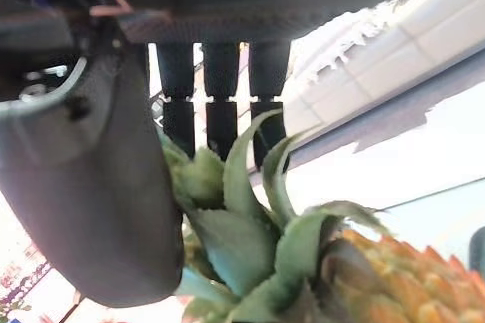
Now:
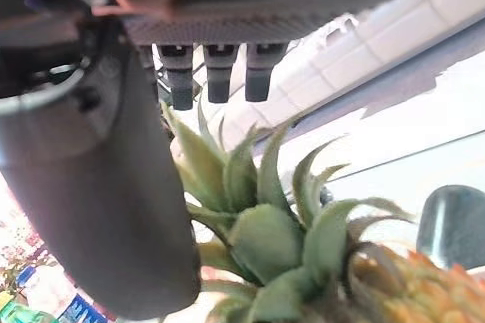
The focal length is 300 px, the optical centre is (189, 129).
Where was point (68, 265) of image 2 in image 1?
on the gripper
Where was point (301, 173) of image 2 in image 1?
moved
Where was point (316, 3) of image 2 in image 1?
on the gripper
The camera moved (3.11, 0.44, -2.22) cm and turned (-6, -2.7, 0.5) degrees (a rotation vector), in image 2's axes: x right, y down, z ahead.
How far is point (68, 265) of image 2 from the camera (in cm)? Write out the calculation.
Same point in image 1: it moves with the camera, so can't triangulate
Depth by eye: about 7.1 cm
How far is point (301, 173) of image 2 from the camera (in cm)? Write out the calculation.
Same point in image 1: it moved, so can't triangulate
Depth by eye: about 11.8 cm
